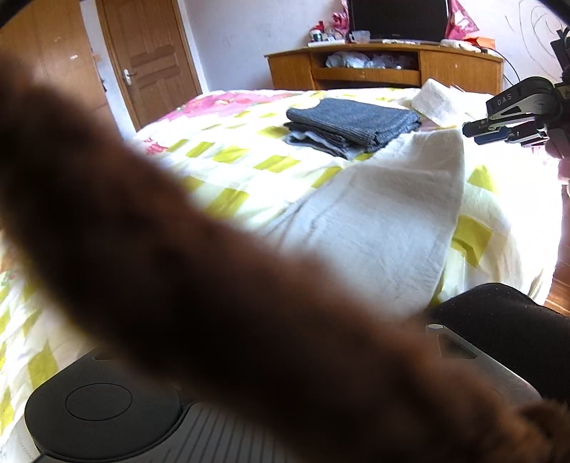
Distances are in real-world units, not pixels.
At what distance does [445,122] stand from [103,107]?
2.34 m

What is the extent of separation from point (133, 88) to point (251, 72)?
49.47 inches

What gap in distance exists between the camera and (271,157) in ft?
1.36

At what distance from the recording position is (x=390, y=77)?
3.235 feet

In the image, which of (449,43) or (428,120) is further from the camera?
(449,43)

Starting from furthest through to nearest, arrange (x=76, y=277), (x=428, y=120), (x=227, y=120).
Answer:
(x=227, y=120)
(x=428, y=120)
(x=76, y=277)

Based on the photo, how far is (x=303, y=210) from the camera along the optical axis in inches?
11.47

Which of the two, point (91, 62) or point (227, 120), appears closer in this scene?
point (227, 120)

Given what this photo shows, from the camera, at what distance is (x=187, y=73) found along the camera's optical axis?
247.9 centimetres

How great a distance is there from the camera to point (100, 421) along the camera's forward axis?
0.04 metres

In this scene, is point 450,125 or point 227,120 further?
point 227,120

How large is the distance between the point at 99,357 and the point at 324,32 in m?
2.00

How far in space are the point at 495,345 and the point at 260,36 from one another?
257.7 cm

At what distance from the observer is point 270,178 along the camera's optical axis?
1.185ft

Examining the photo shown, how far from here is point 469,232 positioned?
22.3 cm

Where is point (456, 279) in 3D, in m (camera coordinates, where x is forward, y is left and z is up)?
(0.201, -0.152, -0.030)

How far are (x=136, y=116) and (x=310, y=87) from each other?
198.8cm

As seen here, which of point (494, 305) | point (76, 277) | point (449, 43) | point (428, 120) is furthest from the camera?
point (449, 43)

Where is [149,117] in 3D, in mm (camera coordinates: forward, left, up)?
(2382, 1468, 1391)

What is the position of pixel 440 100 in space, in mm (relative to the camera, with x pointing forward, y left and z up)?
(416, -317, 295)

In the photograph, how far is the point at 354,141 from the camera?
1.268ft

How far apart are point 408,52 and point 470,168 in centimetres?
108.4

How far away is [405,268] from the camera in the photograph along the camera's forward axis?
205mm
